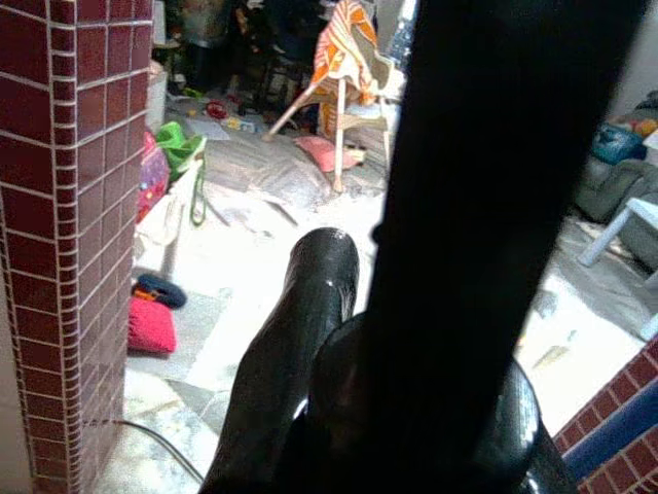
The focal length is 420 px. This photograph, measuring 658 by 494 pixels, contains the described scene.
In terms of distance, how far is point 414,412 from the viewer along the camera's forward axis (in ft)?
0.187

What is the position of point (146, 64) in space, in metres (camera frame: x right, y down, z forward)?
(-0.204, -0.198, 0.458)

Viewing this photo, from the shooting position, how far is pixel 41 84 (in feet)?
1.081

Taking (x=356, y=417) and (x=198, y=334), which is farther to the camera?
(x=198, y=334)

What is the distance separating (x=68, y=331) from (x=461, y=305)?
532 mm

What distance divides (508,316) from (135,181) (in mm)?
553

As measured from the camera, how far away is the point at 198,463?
0.837 metres

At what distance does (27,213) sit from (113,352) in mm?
323

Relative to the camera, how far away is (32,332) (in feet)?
1.547

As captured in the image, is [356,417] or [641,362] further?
[641,362]

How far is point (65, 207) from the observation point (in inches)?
15.23

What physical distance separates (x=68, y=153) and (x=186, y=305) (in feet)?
2.826

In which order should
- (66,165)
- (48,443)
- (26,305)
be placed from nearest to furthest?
(66,165) → (26,305) → (48,443)

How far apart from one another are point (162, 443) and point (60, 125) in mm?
718

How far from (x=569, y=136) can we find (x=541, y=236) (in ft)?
0.041

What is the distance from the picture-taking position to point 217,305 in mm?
1202

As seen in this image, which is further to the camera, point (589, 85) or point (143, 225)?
point (143, 225)

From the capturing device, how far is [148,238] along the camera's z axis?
2.587 ft

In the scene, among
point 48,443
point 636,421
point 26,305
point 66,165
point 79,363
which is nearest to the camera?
point 66,165

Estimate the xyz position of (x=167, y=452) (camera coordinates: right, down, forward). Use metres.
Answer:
(-0.332, 0.419, 0.836)

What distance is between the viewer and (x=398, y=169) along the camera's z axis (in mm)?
55

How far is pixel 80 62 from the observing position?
33.5 cm

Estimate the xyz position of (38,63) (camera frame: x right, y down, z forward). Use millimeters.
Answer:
(-226, -139, 321)
